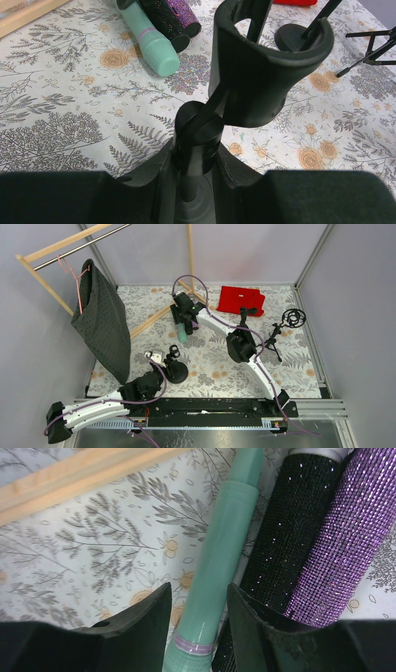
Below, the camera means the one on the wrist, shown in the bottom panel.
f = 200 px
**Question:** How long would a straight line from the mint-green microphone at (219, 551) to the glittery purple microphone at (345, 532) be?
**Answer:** About 3.4 inches

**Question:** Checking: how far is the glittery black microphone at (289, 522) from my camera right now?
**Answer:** About 5.6 inches

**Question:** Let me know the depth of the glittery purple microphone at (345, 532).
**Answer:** About 5.3 inches

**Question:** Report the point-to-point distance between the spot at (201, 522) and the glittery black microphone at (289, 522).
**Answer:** About 3.1 inches

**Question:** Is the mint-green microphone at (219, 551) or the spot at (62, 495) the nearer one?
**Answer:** The mint-green microphone at (219, 551)

